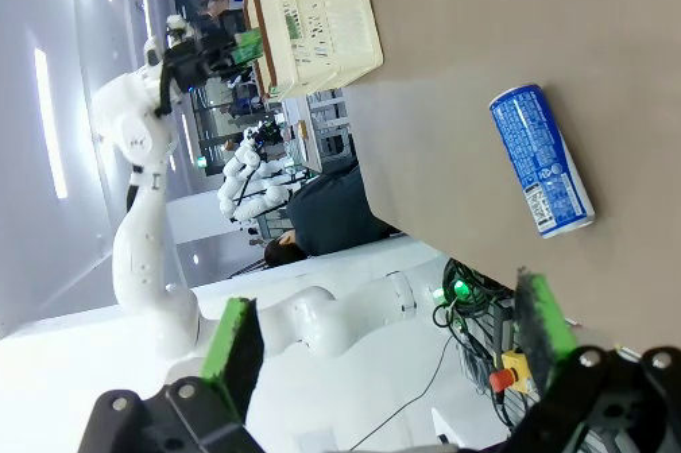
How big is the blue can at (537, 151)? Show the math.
Physical size: about 13.1 cm
Endpoints: (513, 89), (569, 230)
Apparent size = sqrt((569 - 513)^2 + (230 - 89)^2) = 152 px
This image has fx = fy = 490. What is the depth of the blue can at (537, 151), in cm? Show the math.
Depth = focal length * physical size / apparent size = 490 * 13.1 / 152 = 42.2 cm
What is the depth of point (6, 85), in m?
2.154
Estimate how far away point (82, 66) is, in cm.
346.5
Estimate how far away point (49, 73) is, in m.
2.788
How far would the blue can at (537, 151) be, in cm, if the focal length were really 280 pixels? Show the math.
Depth = focal length * physical size / apparent size = 280 * 13.1 / 152 = 24.1 cm
